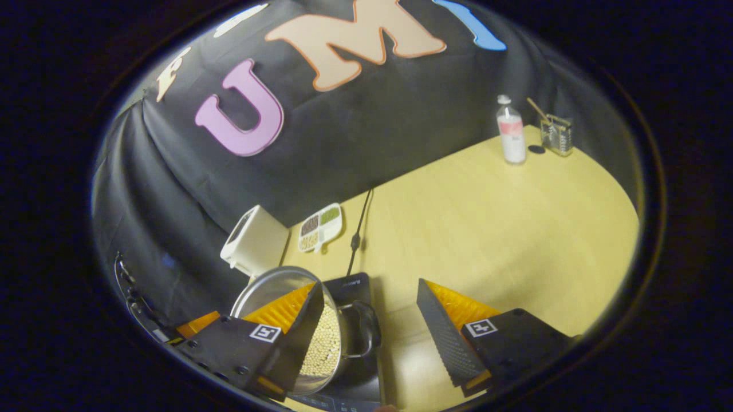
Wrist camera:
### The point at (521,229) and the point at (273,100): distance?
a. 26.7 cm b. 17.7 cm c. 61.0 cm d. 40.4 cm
c

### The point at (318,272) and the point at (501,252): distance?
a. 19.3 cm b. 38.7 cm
b

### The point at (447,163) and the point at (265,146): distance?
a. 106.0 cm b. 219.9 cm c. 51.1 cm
c

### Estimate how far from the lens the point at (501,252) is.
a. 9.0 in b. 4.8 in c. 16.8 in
a

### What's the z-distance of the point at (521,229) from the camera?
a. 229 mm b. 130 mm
a

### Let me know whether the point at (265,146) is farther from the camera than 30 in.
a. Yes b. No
b

